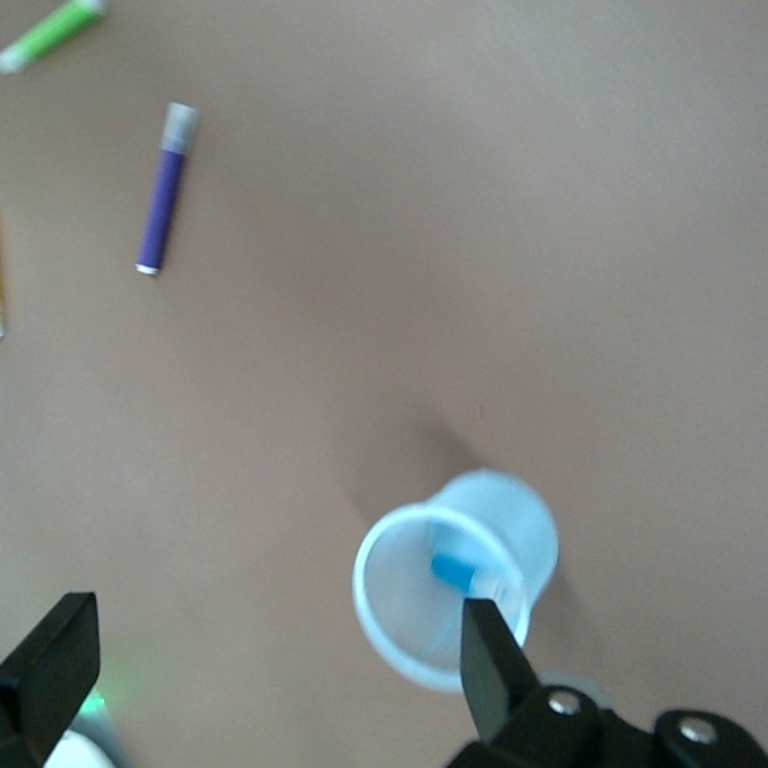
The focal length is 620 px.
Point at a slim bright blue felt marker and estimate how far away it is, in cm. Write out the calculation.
Location: (183, 119)
Opposite edges: (143, 273), (185, 105)
Size in pixels = √((185 − 143)² + (273 − 105)²) = 173 px
True size ≈ 13.2 cm
Depth = focal length × true size / size in pixels = 620 × 13.2 / 173 = 47.3 cm
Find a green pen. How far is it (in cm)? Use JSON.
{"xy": [47, 40], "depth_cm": 54.4}
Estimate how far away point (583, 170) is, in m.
0.336
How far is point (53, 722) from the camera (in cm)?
12.5
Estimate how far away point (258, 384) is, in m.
0.464
